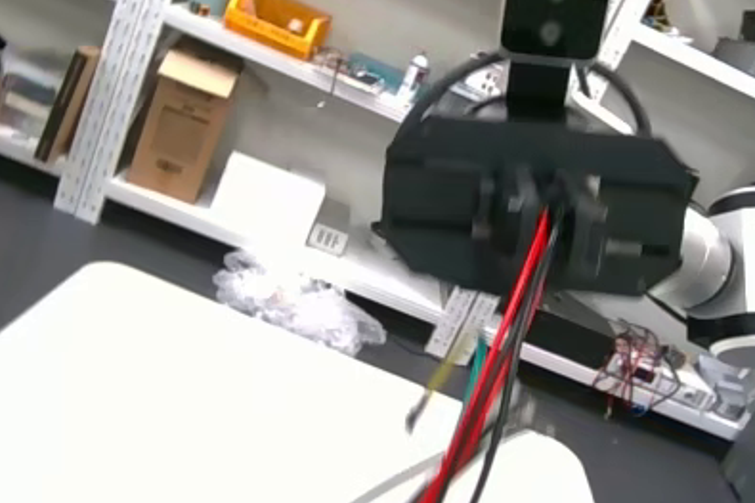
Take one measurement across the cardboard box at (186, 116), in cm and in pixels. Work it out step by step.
Physical span ≈ 51.3 cm
Endpoints: (164, 191), (206, 50)
Apparent span = √((206 - 164)² + (191 - 50)²) = 147 px
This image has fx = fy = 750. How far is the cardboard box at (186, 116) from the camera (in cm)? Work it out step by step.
Distance from the camera = focal length × physical span / apparent span = 750 × 51.3 / 147 = 261.7 cm
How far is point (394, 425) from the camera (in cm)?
95.5
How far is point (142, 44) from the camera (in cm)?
245.2
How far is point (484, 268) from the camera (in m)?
0.290
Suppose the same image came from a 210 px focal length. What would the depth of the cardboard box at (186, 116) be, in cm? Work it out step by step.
Distance from the camera = focal length × physical span / apparent span = 210 × 51.3 / 147 = 73.3 cm
